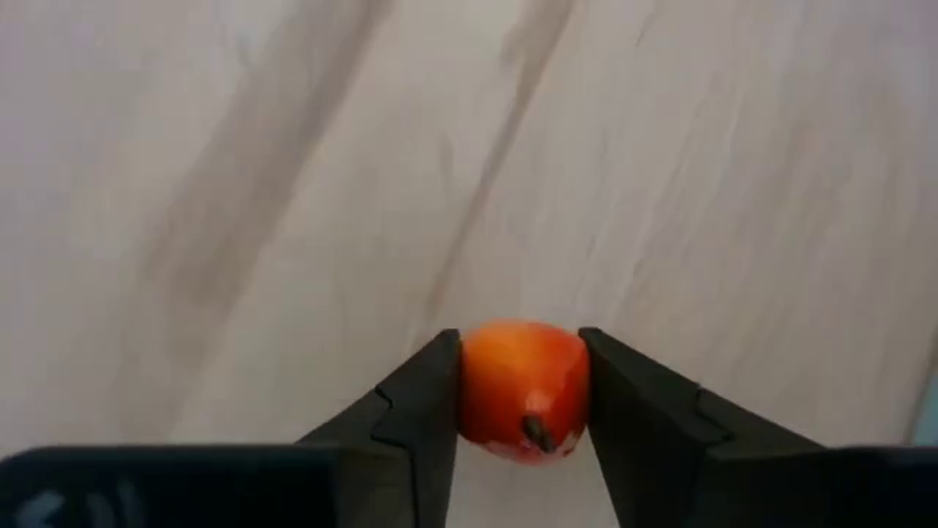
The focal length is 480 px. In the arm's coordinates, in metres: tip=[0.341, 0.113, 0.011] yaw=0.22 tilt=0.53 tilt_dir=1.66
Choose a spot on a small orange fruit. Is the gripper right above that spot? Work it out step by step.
Small orange fruit: at (525, 389)
Where the gripper would land: (517, 348)
Error right in the image: about -0.003 m
Error up in the image: about -0.007 m
Image right, in the arm's axes = (cos(yaw), sin(yaw)) = (cos(0.22), sin(0.22)) = (0.976, 0.218)
Image up, in the arm's axes = (-sin(yaw), cos(yaw)) = (-0.218, 0.976)
Move = error right * image right + error up * image up = -0.003 * (0.976, 0.218) + (-0.007) * (-0.218, 0.976) = (-0.001, -0.007) m
Target = tip + move = (0.341, 0.113) + (-0.001, -0.007) = (0.340, 0.106) m
Distance to move = sqrt((-0.001)^2 + (-0.007)^2) = 0.007 m
Lined up (within 0.02 m)? 0.007 < 0.02, so yes
